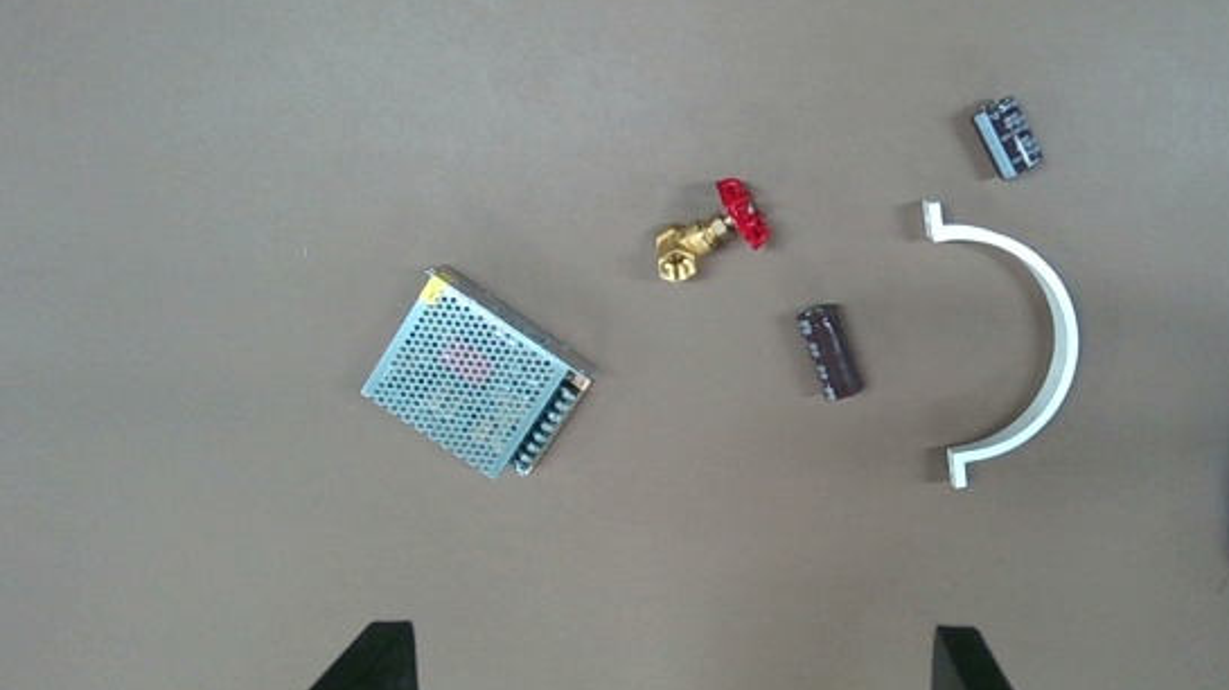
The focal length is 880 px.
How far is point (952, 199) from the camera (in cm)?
59.4
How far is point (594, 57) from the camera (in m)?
0.583
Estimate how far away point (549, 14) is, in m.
0.578
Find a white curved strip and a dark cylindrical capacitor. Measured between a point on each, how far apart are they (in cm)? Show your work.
White curved strip: pixel (1054, 388), depth ≈ 59.5 cm
Dark cylindrical capacitor: pixel (824, 334), depth ≈ 59.2 cm
Gap in the image plane ≈ 16.2 cm
Depth gap = 59.5 - 59.2 = 0.3 cm
Straight-line distance = √(gap in the image plane² + depth gap²) = √(16.2² + 0.3²) = 16.2 cm
